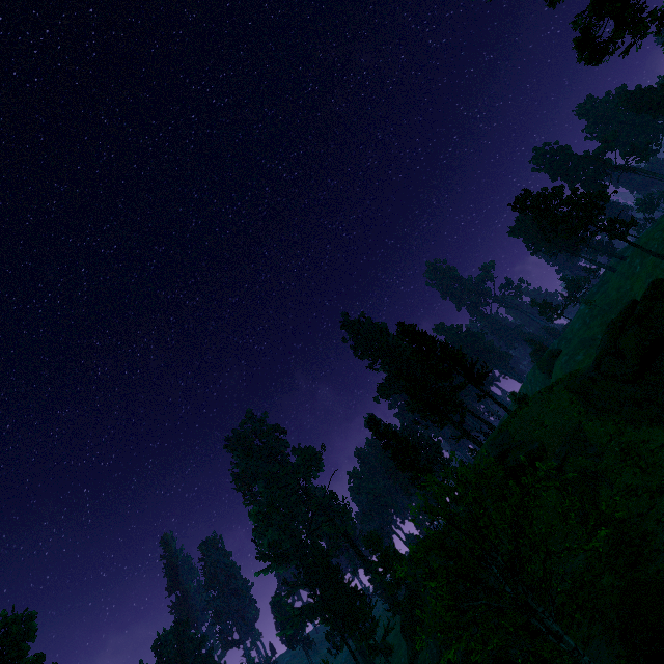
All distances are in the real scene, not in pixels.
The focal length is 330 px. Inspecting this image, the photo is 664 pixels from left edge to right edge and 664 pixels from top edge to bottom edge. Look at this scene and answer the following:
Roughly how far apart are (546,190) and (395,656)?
9131 centimetres

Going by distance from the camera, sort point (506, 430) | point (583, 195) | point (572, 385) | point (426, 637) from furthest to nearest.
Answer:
point (583, 195) > point (426, 637) > point (506, 430) > point (572, 385)

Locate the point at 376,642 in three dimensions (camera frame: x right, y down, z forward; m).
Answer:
(7.47, 52.62, 56.22)

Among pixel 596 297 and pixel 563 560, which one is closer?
pixel 563 560

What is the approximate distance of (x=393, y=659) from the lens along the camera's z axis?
67.4 meters

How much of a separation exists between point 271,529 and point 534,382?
6936 centimetres

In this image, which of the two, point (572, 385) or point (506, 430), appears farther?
point (506, 430)

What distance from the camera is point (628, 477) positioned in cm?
2022

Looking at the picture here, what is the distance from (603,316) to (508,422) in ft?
155

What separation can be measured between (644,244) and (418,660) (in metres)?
81.9

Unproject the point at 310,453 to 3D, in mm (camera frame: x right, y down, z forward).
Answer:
(-4665, 26736, 72812)

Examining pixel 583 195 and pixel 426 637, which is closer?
pixel 426 637

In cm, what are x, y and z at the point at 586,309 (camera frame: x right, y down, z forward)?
(5481, -480, 7144)

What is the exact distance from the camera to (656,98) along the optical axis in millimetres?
72375

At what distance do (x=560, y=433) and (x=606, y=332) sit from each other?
8.46 m

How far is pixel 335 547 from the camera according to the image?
74125mm

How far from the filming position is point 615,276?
223 feet

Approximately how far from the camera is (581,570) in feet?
65.8

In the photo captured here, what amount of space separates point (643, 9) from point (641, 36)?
8.03 ft

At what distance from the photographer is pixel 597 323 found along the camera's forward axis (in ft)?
207

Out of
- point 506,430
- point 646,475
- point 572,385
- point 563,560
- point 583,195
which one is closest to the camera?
point 646,475

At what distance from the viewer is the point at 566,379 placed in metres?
28.5

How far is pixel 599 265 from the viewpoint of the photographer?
72375mm
